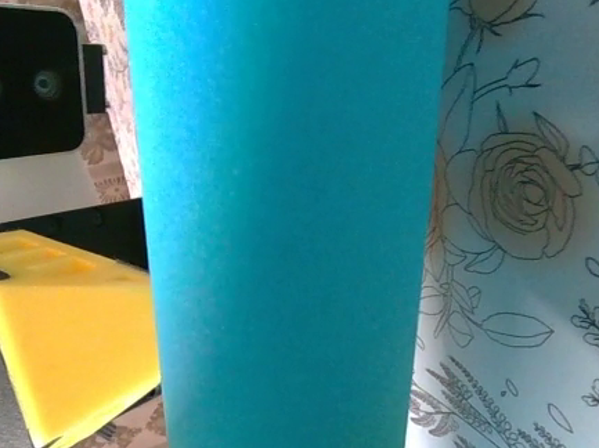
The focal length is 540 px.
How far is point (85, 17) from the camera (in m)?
0.524
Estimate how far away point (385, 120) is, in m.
0.054
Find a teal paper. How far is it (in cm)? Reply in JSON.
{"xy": [287, 72], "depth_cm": 5.0}
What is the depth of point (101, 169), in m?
0.644
